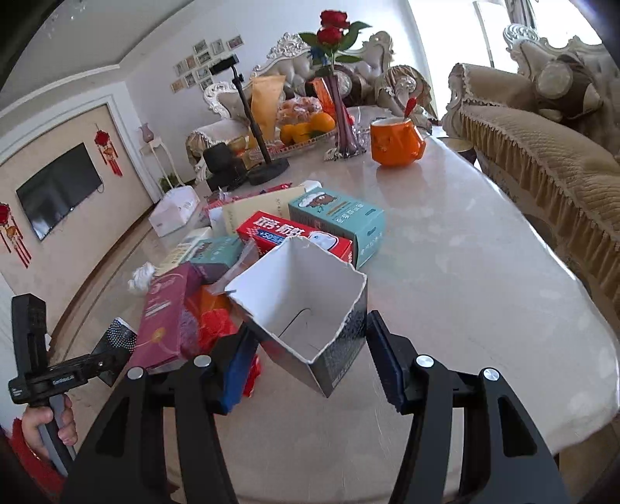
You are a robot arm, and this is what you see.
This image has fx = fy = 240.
Input: I want the one farther from the camera, the teal box at pixel 341,221 or the phone stand at pixel 267,171.
Output: the phone stand
Input: The orange mug at pixel 395,143 closer than 20 cm to the lens? (yes/no)
Output: no
Input: What's the distance to the point at 139,116 from the camera position in centimetres?
Output: approx. 238.7 cm
Input: Distance of the fruit tray at pixel 306,128 from the lens in centimetres?
Output: approx. 61.2 cm
Input: What's the depth of the point at 443,72 in this frame in centimetres?
Output: approx. 177.9 cm
